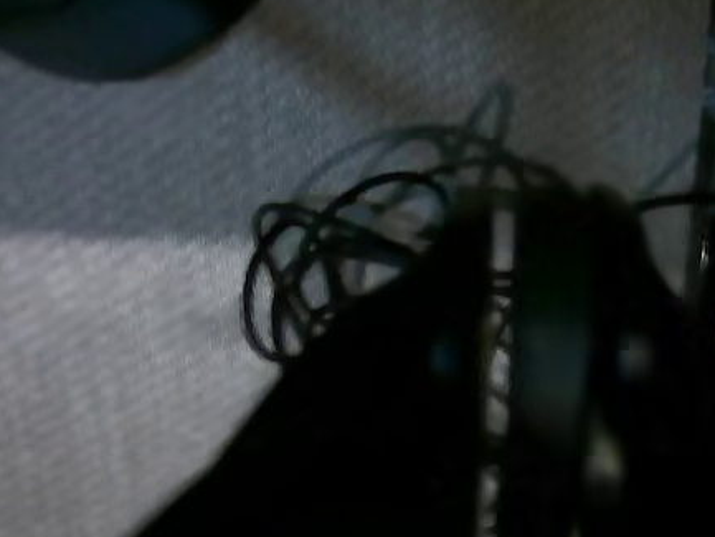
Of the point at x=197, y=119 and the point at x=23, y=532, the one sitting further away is the point at x=23, y=532.
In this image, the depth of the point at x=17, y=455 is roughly 352 millimetres.
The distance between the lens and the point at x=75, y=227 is 317 millimetres.
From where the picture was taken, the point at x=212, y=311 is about 322 millimetres away.
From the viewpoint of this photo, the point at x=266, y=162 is 300 millimetres away.
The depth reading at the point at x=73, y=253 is 320 millimetres.
